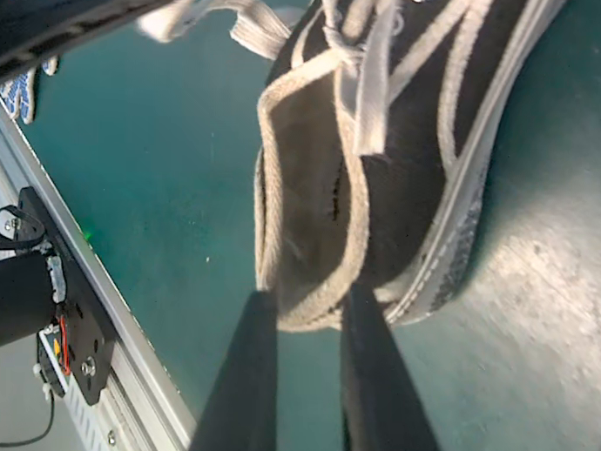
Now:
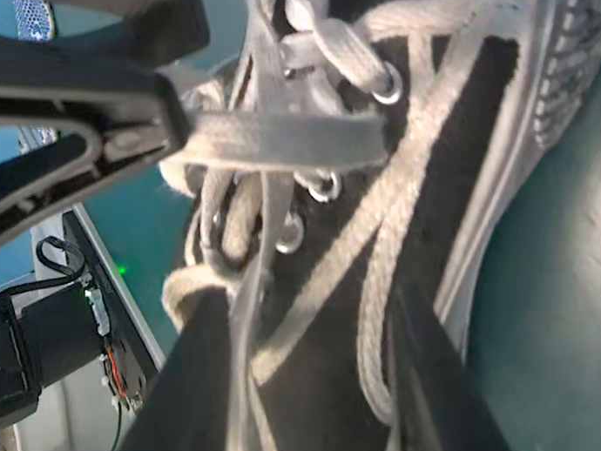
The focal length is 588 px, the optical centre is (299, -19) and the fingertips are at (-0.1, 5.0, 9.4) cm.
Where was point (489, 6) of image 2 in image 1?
out of view
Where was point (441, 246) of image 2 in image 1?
[508, 27]
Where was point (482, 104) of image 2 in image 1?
out of view
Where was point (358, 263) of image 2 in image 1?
[447, 39]
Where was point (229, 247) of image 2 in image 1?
[349, 28]
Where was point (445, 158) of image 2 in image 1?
out of view
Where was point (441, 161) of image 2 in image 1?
out of view
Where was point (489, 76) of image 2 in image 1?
out of view
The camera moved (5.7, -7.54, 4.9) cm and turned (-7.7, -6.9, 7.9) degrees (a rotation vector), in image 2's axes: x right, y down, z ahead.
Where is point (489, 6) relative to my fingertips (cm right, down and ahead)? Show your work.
In image 1: out of view, so can't triangulate
Depth ≈ 11.1 cm
Right of the camera = (x - centre x) * depth / focal length = (489 - 299) * 11.1 / 588 = 3.6 cm
Down from the camera = (y - centre y) * depth / focal length = (6 - (-19)) * 11.1 / 588 = 0.5 cm
From the fingertips = (right, down, depth) - fingertips = (3.6, 0.5, 11.1) - (-0.1, 5.0, 9.4) = (3.7, -4.5, 1.7) cm
Between the fingers? no
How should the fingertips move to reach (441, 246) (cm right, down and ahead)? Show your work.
In image 1: (508, 27)
Lens distortion: small
Without the rotation = (508, 27) rotated by (7.7, 6.9, -7.9) degrees = (591, -88)
Disparity in y = -88 - 246 = -334 px
Pixels from centre = -88 - (-19) = -69 px
Depth = (focal length * move down - pixels from centre * move ahead) / disparity = (588 * (-7.54) - (-69) * 4.9) / (-334) = (-4433.52 - (-338.1)) / (-334) = -4095.42 / (-334) = 12.3 cm
Right of the camera ≈ 2.9 cm
Down from the camera ≈ 5.2 cm
From the fingertips = (right, down, depth) - fingertips = (2.9, 5.2, 12.3) - (-0.1, 5.0, 9.4) = (3.0, 0.2, 2.9) cm
Between the fingers? no
